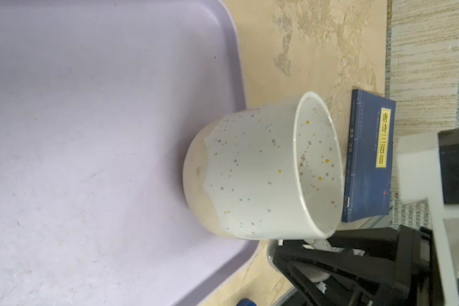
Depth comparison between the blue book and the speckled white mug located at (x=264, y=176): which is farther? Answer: The blue book is the farther one.
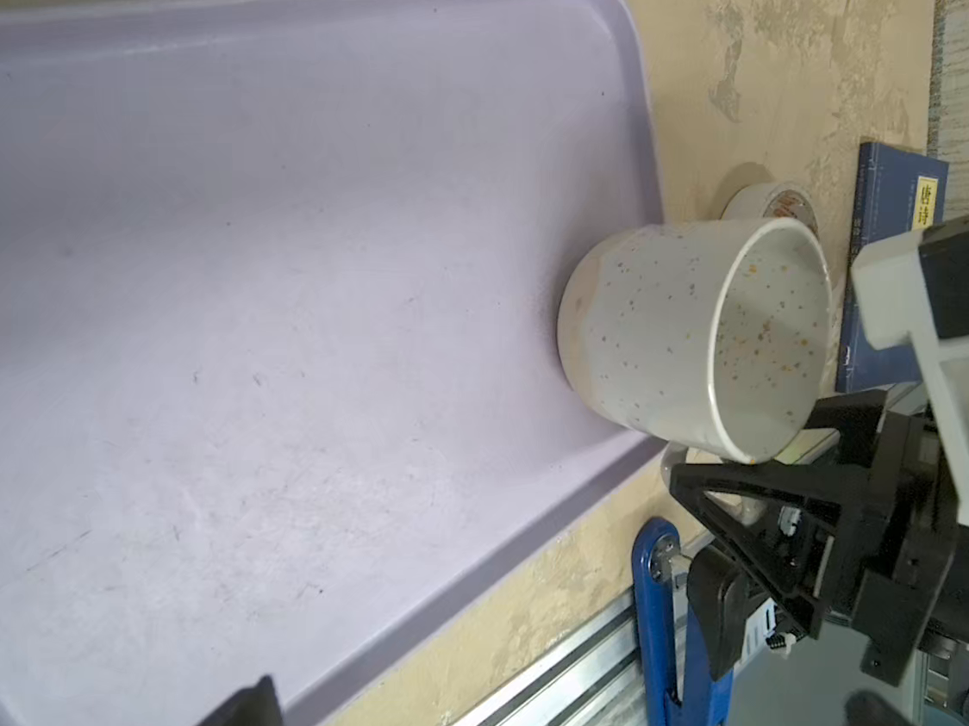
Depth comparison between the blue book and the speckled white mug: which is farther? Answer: The blue book is the farther one.
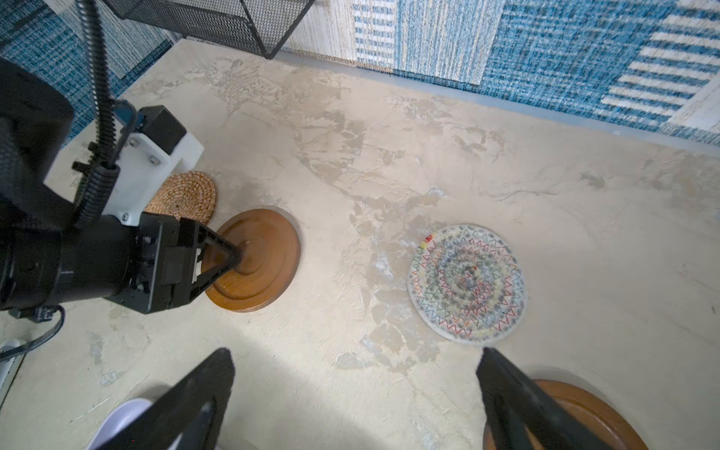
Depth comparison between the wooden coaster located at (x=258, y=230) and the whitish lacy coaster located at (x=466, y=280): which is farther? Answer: The wooden coaster is the farther one.
